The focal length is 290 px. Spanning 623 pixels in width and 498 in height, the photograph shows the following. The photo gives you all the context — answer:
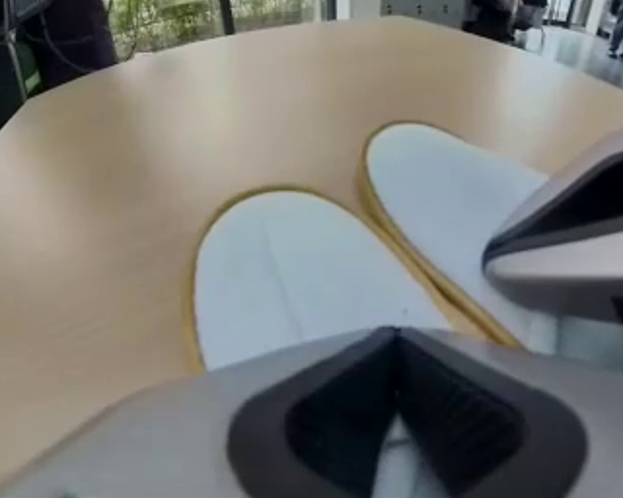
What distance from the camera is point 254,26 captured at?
182.7cm

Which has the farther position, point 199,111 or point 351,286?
point 199,111

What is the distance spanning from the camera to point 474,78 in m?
0.281

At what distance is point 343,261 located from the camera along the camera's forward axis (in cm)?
13.4

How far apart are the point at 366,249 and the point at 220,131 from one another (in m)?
0.186

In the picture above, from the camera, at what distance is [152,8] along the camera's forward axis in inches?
59.21

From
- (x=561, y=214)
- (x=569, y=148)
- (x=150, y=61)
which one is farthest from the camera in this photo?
(x=150, y=61)

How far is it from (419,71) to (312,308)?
1.100 ft

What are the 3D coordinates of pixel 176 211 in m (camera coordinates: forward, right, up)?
(0.184, -0.087, 0.021)

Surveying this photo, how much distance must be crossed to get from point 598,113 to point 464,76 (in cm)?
17.6

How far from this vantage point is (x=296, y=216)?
0.148 metres

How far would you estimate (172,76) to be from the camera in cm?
37.8

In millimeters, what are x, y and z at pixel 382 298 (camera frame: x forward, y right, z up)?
(124, 30, -22)

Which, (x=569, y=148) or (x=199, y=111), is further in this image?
(x=199, y=111)

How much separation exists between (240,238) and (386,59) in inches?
13.94

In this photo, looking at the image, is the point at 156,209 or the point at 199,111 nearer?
the point at 156,209

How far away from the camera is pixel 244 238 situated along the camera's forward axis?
147 millimetres

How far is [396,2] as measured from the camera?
139.8 cm

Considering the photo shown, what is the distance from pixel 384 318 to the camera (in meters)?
0.121

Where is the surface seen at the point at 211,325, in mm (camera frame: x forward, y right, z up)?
(133, -45, -35)

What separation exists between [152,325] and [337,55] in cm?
41.5

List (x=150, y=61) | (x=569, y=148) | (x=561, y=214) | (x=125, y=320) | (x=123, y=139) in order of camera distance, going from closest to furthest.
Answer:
1. (x=561, y=214)
2. (x=125, y=320)
3. (x=569, y=148)
4. (x=123, y=139)
5. (x=150, y=61)

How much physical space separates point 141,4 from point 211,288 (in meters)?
2.357
